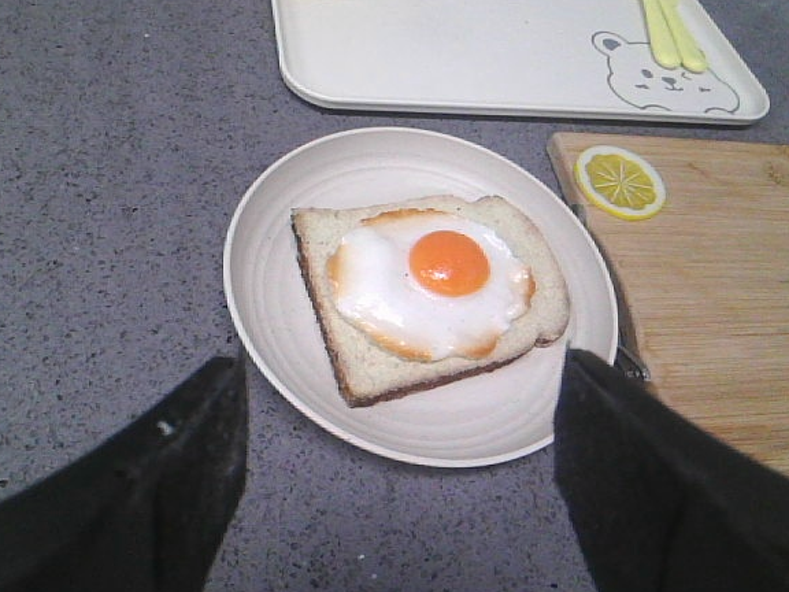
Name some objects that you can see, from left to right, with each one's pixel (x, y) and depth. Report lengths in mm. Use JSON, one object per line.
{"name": "bread slice", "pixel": [366, 374], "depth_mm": 300}
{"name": "fried egg", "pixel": [426, 285], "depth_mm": 327}
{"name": "white plate", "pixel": [506, 414], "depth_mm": 318}
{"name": "lemon slice", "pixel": [618, 181], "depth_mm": 420}

